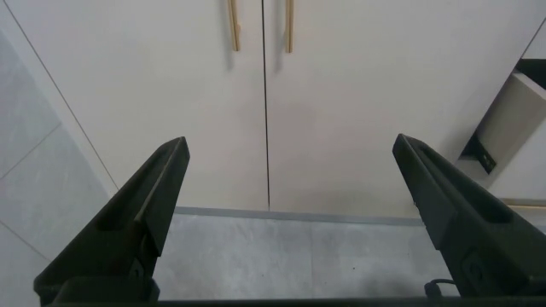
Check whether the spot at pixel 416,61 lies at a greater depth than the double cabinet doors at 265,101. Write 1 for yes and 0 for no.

0

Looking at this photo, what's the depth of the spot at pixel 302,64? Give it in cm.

45.0 cm

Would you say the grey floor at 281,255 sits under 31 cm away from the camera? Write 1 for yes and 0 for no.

0

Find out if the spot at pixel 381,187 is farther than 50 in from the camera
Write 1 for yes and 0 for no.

0

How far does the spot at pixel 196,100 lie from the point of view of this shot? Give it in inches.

20.1 in

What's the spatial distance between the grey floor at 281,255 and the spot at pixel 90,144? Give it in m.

0.539 m

